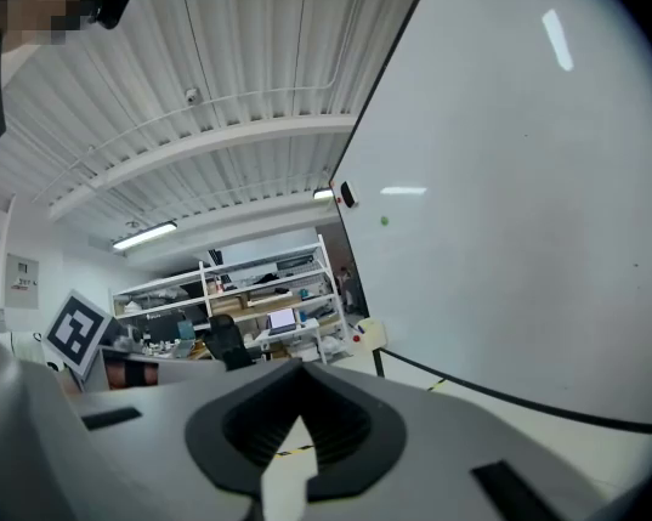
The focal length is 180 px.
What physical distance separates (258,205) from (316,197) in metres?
1.136

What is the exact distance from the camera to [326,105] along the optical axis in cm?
169.6

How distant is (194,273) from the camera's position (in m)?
2.485

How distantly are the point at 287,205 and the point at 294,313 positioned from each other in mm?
1962

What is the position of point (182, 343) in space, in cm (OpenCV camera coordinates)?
(-176.3, 104.3, 176.8)

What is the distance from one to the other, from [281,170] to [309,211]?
4.172 ft

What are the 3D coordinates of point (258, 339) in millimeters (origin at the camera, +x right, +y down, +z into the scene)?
(-873, 1040, 2184)

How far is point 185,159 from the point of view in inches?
63.85

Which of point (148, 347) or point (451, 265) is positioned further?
point (148, 347)

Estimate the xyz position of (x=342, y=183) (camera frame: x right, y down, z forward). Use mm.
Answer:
(79, -334, 777)

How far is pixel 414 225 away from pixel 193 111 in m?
2.048

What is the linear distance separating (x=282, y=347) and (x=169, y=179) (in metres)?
2.839

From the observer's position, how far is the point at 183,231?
9.309ft

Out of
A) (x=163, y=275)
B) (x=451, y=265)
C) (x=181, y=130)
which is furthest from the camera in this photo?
(x=163, y=275)

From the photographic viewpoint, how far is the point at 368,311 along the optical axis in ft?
2.849

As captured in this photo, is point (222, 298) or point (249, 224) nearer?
point (222, 298)

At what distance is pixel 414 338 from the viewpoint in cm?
57.8

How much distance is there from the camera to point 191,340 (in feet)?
5.746

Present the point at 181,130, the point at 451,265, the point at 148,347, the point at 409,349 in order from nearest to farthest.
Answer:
1. the point at 451,265
2. the point at 409,349
3. the point at 181,130
4. the point at 148,347

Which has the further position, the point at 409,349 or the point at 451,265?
the point at 409,349

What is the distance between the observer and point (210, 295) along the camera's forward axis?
2416mm

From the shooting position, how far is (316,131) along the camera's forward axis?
180.4 centimetres

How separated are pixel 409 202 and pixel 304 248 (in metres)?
2.524
